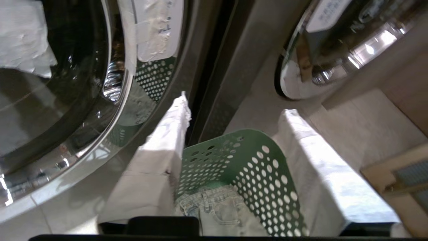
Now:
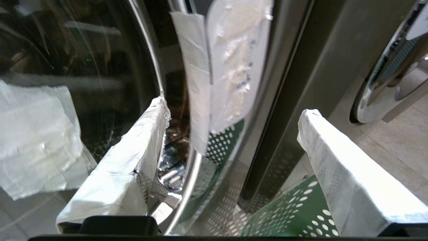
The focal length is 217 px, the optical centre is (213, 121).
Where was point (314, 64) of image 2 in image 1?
[238, 37]
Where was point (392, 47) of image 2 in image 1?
[298, 34]
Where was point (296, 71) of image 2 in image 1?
[225, 40]
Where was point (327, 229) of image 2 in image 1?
[246, 176]
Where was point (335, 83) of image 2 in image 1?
[256, 57]
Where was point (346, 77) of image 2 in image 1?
[264, 53]
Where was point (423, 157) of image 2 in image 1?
[344, 142]
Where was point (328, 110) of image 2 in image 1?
[252, 78]
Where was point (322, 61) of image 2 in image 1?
[243, 36]
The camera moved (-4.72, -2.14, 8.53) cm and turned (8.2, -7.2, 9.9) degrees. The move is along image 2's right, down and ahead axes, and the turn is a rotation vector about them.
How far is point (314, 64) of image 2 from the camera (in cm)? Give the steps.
In image 1: (238, 37)
Lens distortion: small
With the camera's turn undone = (238, 37) rotated by (-8.2, 7.2, -9.9) degrees = (252, 65)
Disparity in x = 252 − 314 = -62 px
Pixels from centre = 252 − 213 = 39 px
Depth = (focal length × move right − pixels from centre × move ahead) / disparity = (217 × (-4.72) − 39 × 8.53) / (-62) = (-1024.24 − 332.67) / (-62) = -1356.91 / (-62) = 21.9 cm
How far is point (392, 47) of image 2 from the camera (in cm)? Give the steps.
In image 1: (298, 34)
Lens distortion: small
With the camera's turn undone = (298, 34) rotated by (-8.2, 7.2, -9.9) degrees = (312, 49)
Disparity in x = 312 − 392 = -80 px
Pixels from centre = 312 − 213 = 99 px
Depth = (focal length × move right − pixels from centre × move ahead) / disparity = (217 × (-4.72) − 99 × 8.53) / (-80) = (-1024.24 − 844.47) / (-80) = -1868.71 / (-80) = 23.4 cm
